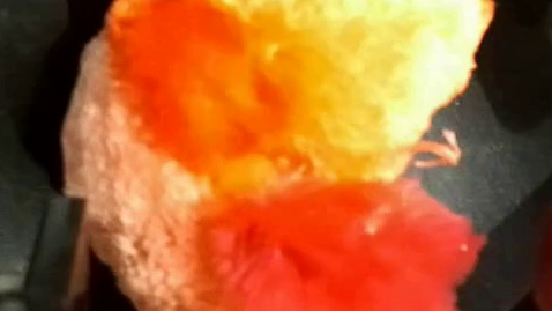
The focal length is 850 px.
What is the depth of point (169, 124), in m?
0.17
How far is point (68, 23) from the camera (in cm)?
22.3
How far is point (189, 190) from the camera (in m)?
0.17
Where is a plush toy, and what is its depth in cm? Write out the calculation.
Location: (281, 53)
Edges: (82, 65), (465, 85)
Size in pixels = sqrt((465 - 82)^2 + (85 - 65)^2) = 384 px
True size ≈ 8.2 cm
Distance from the camera = focal length * true size / size in pixels = 850 * 8.2 / 384 = 18.2 cm
